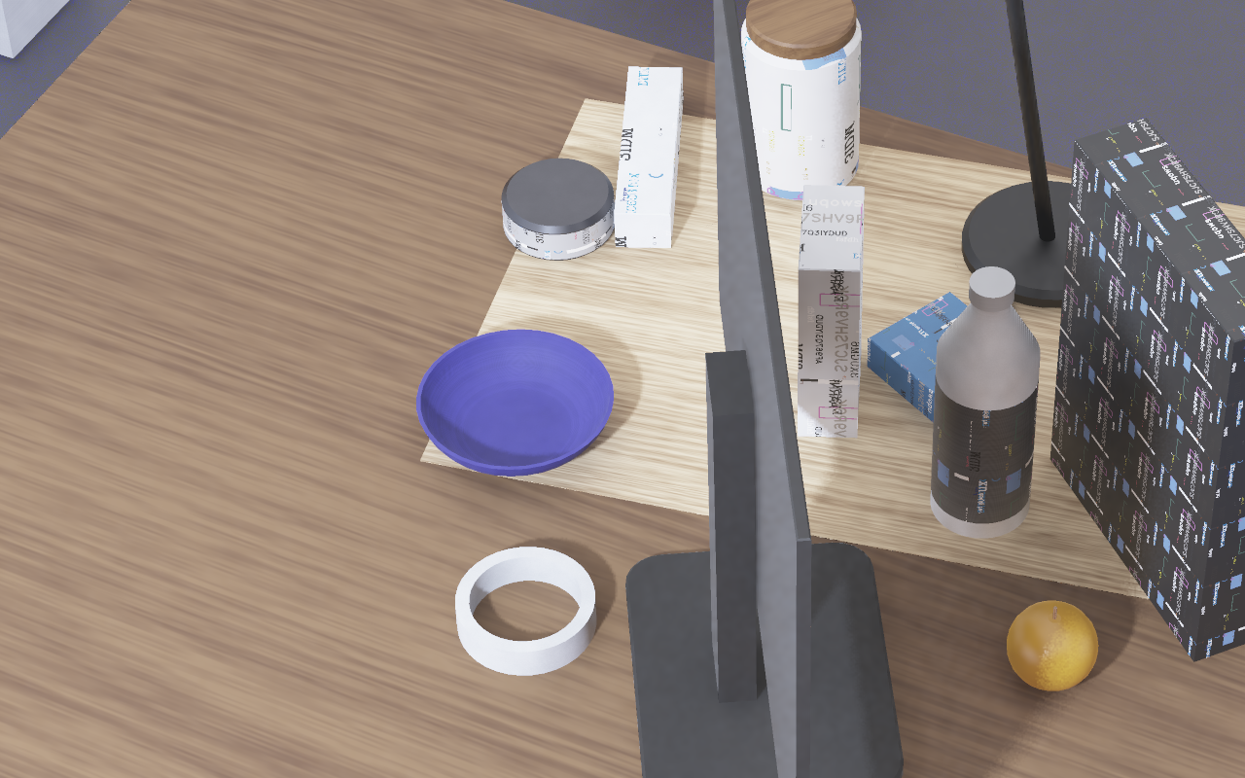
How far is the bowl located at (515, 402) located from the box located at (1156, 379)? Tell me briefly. Somewhere around 1.6 ft.
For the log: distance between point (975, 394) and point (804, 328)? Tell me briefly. Straight line: 0.5 ft.
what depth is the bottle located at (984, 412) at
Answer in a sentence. The depth is 7.7 ft.
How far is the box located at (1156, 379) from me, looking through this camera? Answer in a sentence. It's roughly 7.4 ft from the lens.
